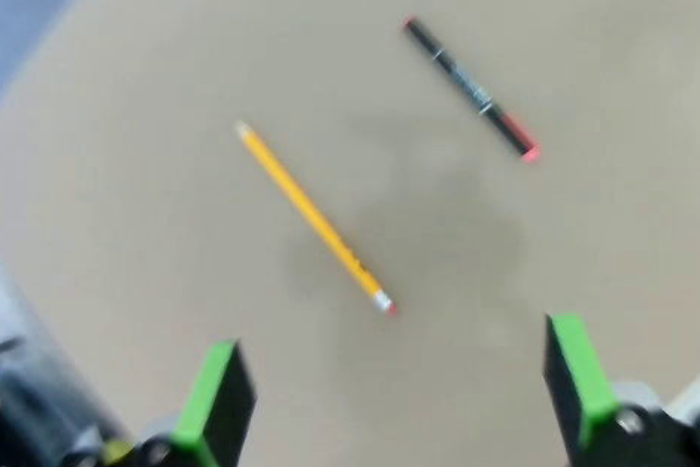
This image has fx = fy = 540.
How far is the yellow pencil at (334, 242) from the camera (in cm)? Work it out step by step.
Actual span: about 18.5 cm
Endpoints: (237, 123), (393, 314)
Apparent span = sqrt((393 - 237)^2 + (314 - 123)^2) = 247 px
Distance = focal length * actual span / apparent span = 540 * 18.5 / 247 = 40.4 cm
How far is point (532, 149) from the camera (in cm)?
37.4
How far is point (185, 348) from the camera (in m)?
0.41
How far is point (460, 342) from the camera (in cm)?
39.2
